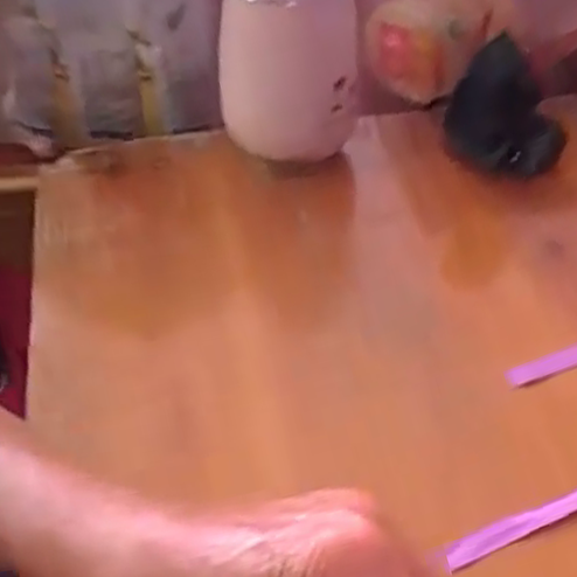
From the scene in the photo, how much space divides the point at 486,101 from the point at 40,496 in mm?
318

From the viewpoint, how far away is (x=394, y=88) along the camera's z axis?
591 mm

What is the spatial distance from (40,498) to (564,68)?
461 mm

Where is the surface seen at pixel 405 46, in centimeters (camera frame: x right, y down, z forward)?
(8.3, -16.7, 56.9)

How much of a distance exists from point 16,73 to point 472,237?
303mm

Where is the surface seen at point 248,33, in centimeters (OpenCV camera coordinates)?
(-1.9, -12.7, 41.7)

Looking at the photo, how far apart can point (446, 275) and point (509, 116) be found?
0.426 ft

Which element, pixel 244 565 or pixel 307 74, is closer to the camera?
pixel 244 565

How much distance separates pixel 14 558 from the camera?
0.744ft

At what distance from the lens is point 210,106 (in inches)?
22.01

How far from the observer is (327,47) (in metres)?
0.43

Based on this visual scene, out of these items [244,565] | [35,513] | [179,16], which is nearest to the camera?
[244,565]

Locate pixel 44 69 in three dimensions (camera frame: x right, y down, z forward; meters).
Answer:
(-0.150, -0.135, 0.531)

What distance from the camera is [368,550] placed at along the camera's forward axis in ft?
0.63

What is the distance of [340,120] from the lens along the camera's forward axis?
1.492 feet

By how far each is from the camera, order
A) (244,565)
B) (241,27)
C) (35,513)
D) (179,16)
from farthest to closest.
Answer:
(179,16) > (241,27) > (35,513) > (244,565)

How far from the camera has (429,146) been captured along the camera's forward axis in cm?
48.7

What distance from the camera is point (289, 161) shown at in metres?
0.48

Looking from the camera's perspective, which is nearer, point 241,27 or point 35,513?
point 35,513

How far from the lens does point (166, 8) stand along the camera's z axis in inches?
19.77

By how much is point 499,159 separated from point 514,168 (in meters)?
0.01

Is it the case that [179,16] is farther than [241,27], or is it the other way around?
[179,16]

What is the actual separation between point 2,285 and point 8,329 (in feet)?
0.10
